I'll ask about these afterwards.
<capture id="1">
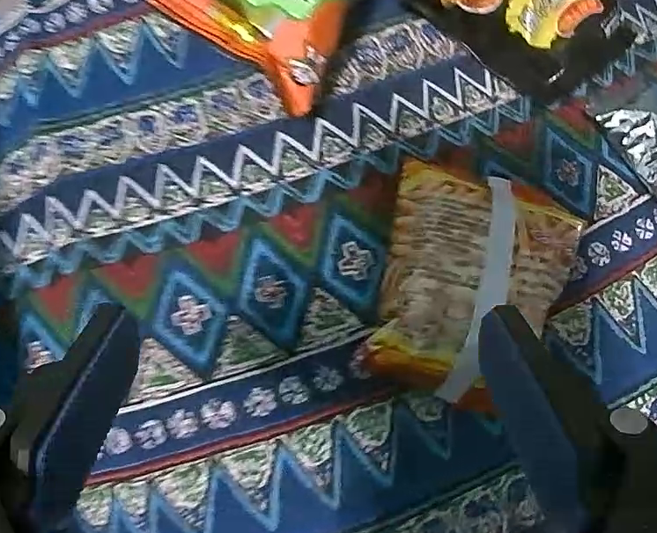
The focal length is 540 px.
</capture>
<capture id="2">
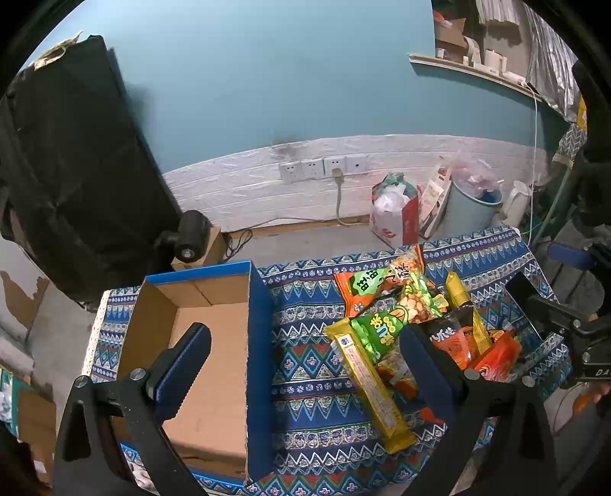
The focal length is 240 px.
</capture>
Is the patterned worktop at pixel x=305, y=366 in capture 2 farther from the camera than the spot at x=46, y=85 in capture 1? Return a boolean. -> true
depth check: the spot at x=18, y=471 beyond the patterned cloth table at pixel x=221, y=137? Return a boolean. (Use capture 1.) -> false
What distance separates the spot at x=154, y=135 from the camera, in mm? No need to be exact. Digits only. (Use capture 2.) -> 693
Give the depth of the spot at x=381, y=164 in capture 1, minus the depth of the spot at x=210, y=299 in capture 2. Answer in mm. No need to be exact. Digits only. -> -190
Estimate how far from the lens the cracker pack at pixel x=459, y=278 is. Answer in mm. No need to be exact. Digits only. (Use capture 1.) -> 187
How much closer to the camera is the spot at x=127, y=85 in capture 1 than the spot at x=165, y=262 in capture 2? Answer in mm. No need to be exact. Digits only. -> 633
